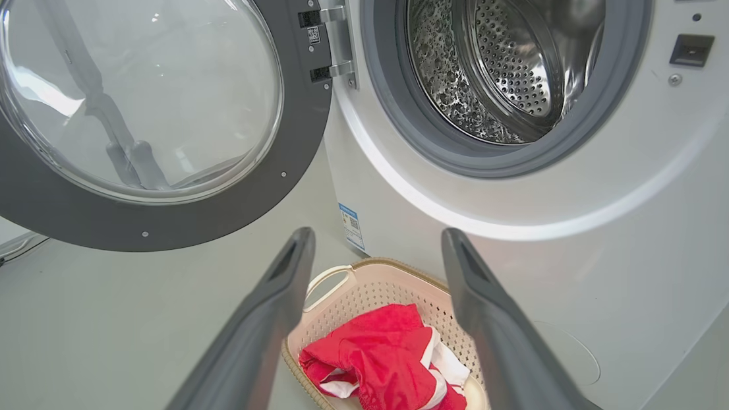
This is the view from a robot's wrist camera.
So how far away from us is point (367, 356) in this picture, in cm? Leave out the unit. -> 39
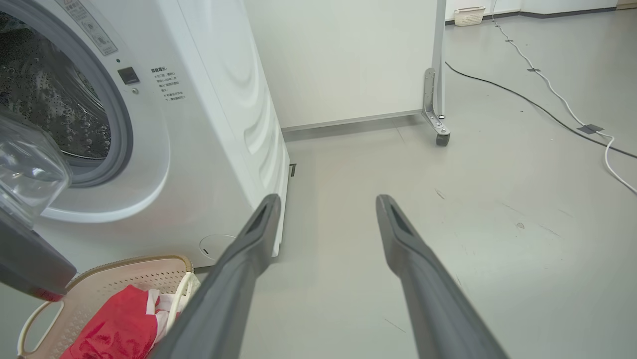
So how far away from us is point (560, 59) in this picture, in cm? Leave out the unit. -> 131
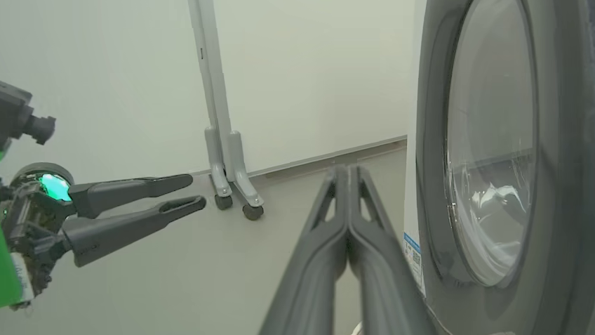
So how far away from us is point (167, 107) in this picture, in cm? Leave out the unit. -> 106
